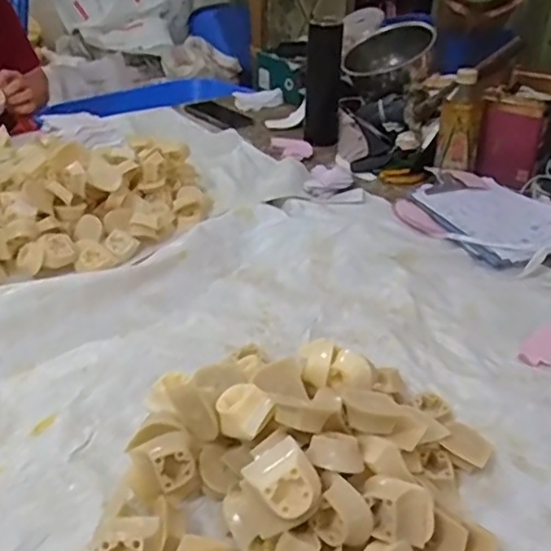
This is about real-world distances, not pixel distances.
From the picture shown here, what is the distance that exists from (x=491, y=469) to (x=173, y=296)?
0.38 meters

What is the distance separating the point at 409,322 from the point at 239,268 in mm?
225

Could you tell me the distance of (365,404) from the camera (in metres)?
0.46

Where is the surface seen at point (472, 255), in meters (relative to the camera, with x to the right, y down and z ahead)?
(0.255, -0.025, 0.784)

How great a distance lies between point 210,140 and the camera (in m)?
1.12

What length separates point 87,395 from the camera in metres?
0.57

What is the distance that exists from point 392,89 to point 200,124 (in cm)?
39.3

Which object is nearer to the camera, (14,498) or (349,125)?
(14,498)

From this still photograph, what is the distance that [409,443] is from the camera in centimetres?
46.6

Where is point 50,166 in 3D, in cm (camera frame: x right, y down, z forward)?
(-30.5, -14.8, 82.5)

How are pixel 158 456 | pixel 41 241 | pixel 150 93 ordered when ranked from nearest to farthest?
pixel 158 456
pixel 41 241
pixel 150 93

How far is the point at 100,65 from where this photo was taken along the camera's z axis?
2.48 m

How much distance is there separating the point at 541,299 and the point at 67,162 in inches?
25.15

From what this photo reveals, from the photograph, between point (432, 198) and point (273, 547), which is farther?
point (432, 198)

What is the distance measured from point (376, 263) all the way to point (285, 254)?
0.12m

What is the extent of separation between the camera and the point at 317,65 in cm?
107.2

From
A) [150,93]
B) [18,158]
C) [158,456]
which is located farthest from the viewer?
[150,93]

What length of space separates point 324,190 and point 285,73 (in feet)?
1.66

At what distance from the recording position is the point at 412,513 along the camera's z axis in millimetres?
406

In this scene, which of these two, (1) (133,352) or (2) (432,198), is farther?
(2) (432,198)

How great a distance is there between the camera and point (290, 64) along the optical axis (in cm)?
131.3

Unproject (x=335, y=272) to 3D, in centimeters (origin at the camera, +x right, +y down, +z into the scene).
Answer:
(7.5, -0.4, 75.9)

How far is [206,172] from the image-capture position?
3.328 ft
